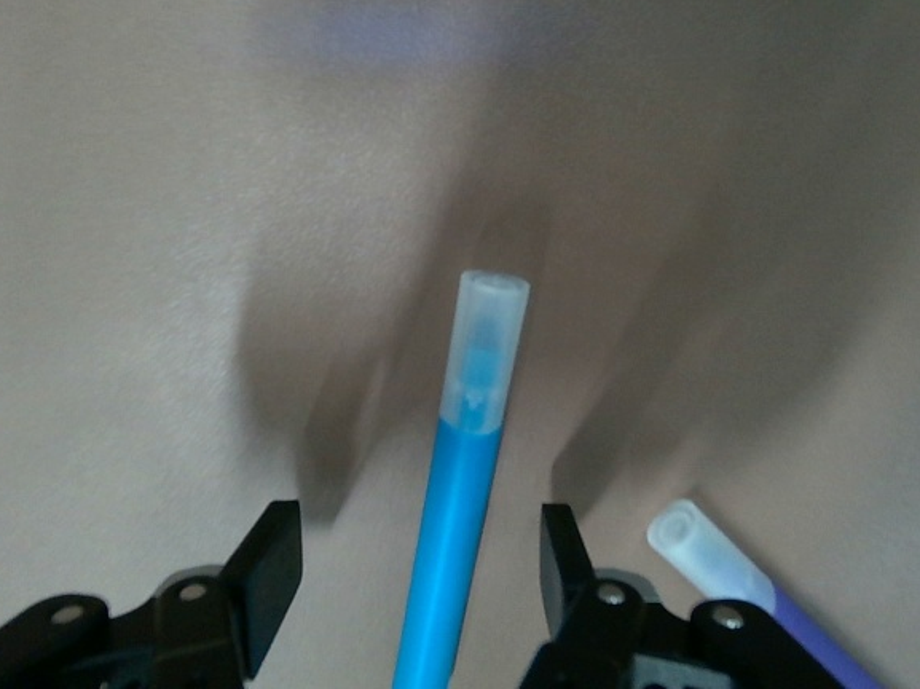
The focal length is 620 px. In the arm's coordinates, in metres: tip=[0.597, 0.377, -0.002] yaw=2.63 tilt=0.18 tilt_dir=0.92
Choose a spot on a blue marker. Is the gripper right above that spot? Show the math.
Blue marker: pixel (491, 299)
Spot straight below the gripper: (425, 533)
Error right in the picture ~ 0.017 m
Error up in the picture ~ 0.065 m
Picture right, in the arm's axes = (cos(yaw), sin(yaw)) = (cos(2.63), sin(2.63)) = (-0.872, 0.490)
Picture up, in the arm's axes = (-sin(yaw), cos(yaw)) = (-0.490, -0.872)
Move = error right * picture right + error up * picture up = 0.017 * (-0.872, 0.490) + 0.065 * (-0.490, -0.872) = (-0.047, -0.048) m
New position = tip + move = (0.597, 0.377) + (-0.047, -0.048) = (0.550, 0.329) m
Length of the move = sqrt((-0.047)**2 + (-0.048)**2) = 0.067 m
Lined up (within 0.02 m)? 0.067 >= 0.02, so no
